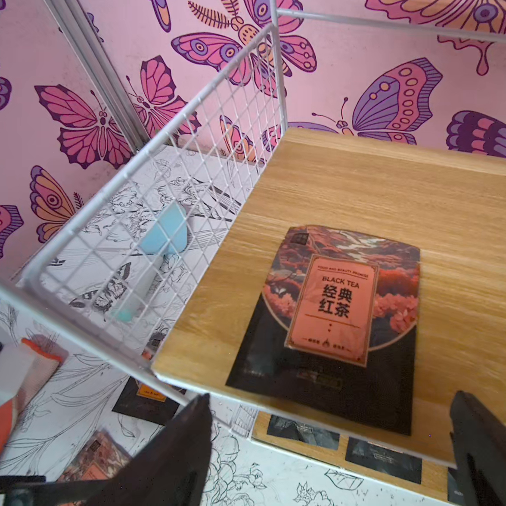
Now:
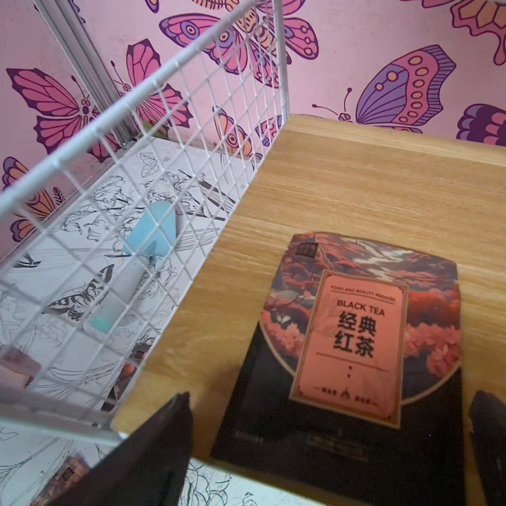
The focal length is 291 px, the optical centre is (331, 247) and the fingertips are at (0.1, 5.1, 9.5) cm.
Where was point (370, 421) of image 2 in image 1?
[344, 361]
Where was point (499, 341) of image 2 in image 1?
[449, 307]
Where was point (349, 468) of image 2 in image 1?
[327, 393]
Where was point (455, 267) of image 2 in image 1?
[418, 252]
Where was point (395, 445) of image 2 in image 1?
[362, 378]
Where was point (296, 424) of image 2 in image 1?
[289, 364]
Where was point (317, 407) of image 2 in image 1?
[305, 352]
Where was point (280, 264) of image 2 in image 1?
[278, 250]
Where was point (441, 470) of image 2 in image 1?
[395, 395]
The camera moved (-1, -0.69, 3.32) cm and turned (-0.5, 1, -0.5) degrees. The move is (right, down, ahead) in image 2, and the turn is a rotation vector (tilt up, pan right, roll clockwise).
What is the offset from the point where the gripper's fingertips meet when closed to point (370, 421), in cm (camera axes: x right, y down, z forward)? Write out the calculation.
Match in image 1: (344, 361)
Lens distortion: small
With the camera's turn undone = (344, 361) rotated by (0.5, -1, 0.5) degrees = (338, 358)
Shift in y = 358 − 421 = -63 px
Pixels from centre = 358 − 247 = 111 px
Depth = (focal length × move down − pixels from centre × move ahead) / shift = (291 × (-0.69) − 111 × 3.32) / (-63) = (-200.79 − 368.52) / (-63) = -569.31 / (-63) = 9.0 cm
Right of the camera ≈ 1.2 cm
Down from the camera ≈ 5.1 cm
Offset = (right, down, depth) − fingertips = (1.2, 5.1, 9.0) − (0.1, 5.1, 9.5) = (1.1, 0.0, -0.5) cm
Is that point where the fingertips would close? yes
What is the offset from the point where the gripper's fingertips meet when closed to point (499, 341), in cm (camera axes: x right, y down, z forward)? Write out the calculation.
Match in image 1: (449, 307)
Lens distortion: small
With the camera's turn undone = (449, 307) rotated by (0.5, -1, 0.5) degrees = (442, 305)
Shift in x = 442 − 499 = -57 px
Pixels from centre = 442 − 331 = 111 px
Depth = (focal length × move right − pixels from centre × move ahead) / shift = (291 × (-1) − 111 × 3.32) / (-57) = (-291 − 368.52) / (-57) = -659.52 / (-57) = 11.6 cm
Right of the camera ≈ 6.7 cm
Down from the camera ≈ 3.5 cm
Offset = (right, down, depth) − fingertips = (6.7, 3.5, 11.6) − (0.1, 5.1, 9.5) = (6.6, -1.6, 2.1) cm
Is that point where the fingertips would close? no
